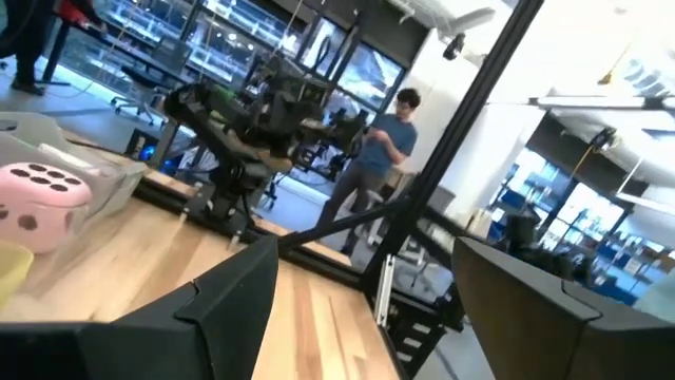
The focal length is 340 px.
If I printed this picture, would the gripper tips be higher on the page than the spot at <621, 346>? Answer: yes
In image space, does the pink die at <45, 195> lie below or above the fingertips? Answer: above
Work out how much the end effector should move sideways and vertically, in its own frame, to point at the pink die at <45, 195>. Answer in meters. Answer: left: 0.327 meters / down: 0.071 meters
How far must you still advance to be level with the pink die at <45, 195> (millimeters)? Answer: approx. 242 millimeters
